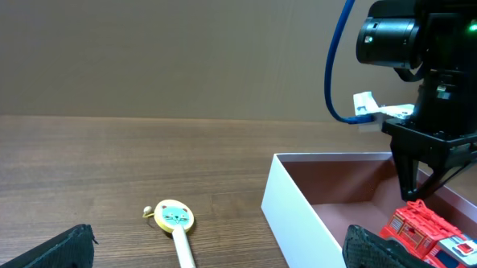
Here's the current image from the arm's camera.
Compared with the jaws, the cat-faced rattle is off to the left.
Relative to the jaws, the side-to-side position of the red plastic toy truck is 9 inches to the right.
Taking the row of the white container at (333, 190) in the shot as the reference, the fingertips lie below it.
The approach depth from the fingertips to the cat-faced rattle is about 7 inches.
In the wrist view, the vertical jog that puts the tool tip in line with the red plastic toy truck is 5 inches down.
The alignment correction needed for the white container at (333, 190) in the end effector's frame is 6 inches to the right and 6 inches down.
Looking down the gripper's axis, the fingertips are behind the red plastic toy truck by 5 inches.
